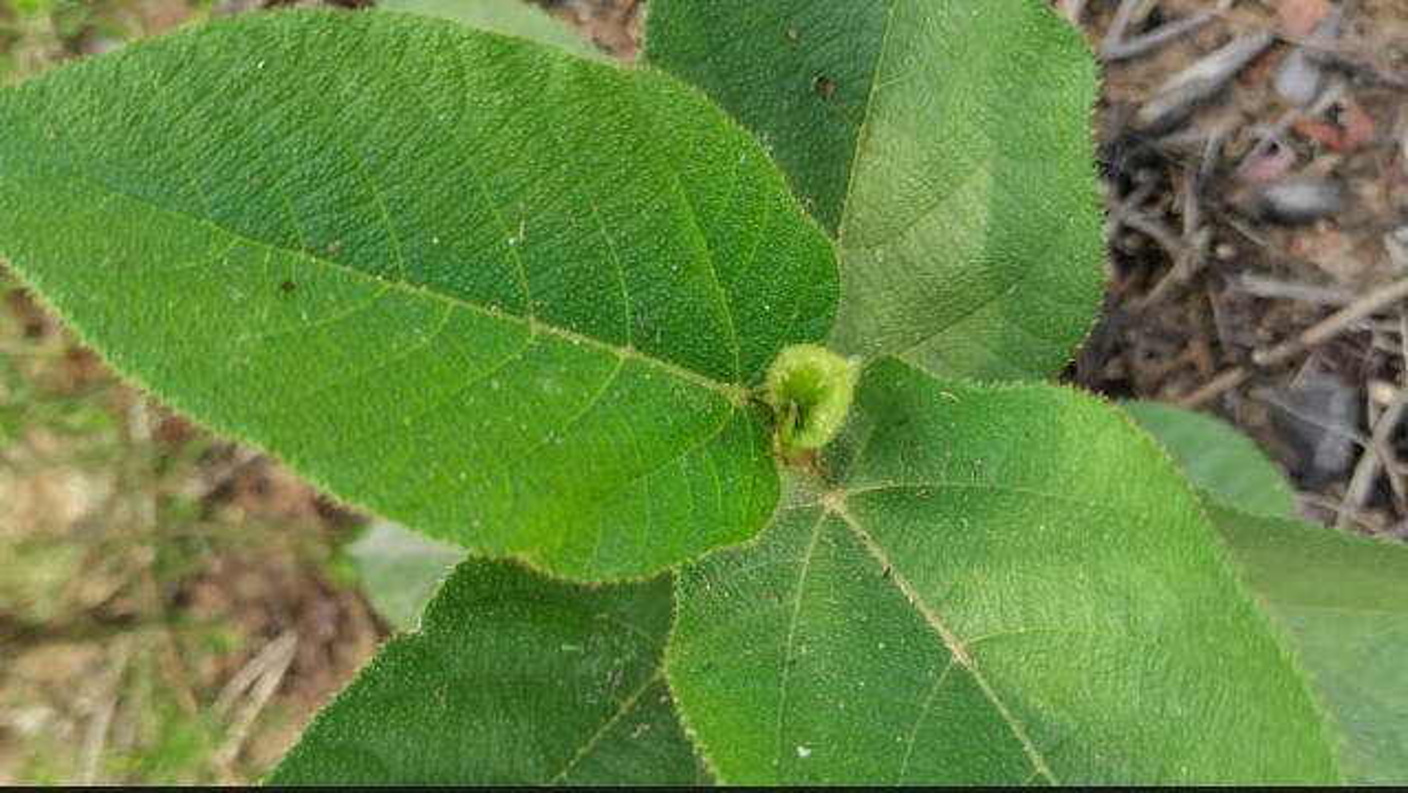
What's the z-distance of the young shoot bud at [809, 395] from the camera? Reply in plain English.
Around 0.280 metres.
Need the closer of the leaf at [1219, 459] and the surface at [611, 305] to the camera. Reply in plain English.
Should be the surface at [611, 305].
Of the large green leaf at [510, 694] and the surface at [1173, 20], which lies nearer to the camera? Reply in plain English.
The large green leaf at [510, 694].
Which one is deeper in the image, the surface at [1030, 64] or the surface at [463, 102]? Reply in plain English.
The surface at [1030, 64] is more distant.
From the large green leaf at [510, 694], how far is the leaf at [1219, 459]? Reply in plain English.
It's about 0.153 metres.
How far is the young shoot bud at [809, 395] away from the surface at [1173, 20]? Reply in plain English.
Estimated: 0.169 metres.
